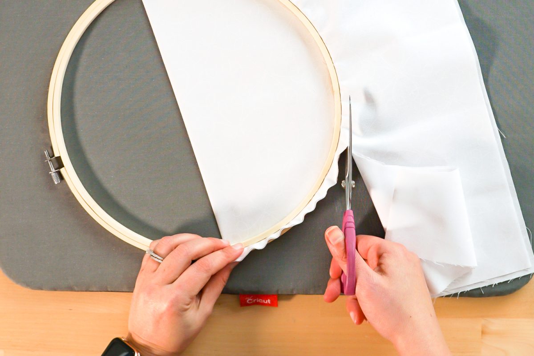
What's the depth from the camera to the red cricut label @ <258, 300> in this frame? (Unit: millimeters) approx. 604 millimeters
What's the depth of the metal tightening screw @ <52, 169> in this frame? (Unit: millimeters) approx. 599 millimeters
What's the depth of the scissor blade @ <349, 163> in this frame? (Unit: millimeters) approx. 551 millimeters
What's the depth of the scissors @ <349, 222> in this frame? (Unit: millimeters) approx. 509 millimeters
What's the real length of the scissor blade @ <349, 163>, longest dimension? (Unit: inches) approx. 4.6 inches
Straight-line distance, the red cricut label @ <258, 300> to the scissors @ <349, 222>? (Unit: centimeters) approx. 16.1 centimeters
